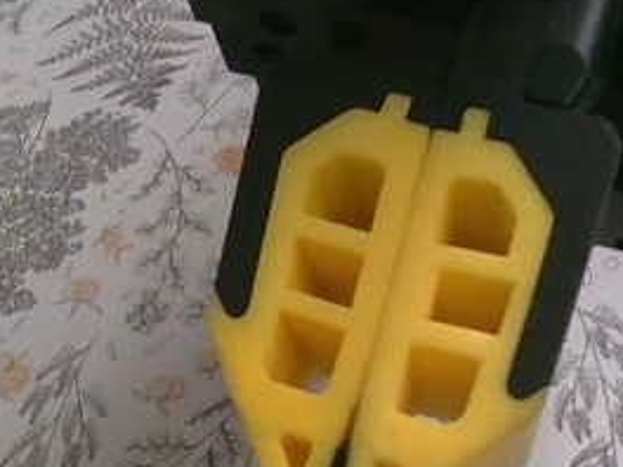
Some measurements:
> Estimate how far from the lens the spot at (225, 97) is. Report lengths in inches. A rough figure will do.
Looks like 18 inches.
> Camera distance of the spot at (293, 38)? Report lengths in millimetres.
The camera is 159 millimetres from the spot at (293, 38).
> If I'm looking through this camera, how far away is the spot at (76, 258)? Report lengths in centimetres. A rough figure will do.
Roughly 40 centimetres.
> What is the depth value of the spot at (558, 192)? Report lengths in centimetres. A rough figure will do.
Somewhere near 12 centimetres.
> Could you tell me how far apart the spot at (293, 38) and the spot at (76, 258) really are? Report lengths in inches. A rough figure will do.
Roughly 10 inches in a straight line.
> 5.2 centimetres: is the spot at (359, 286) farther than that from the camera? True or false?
True
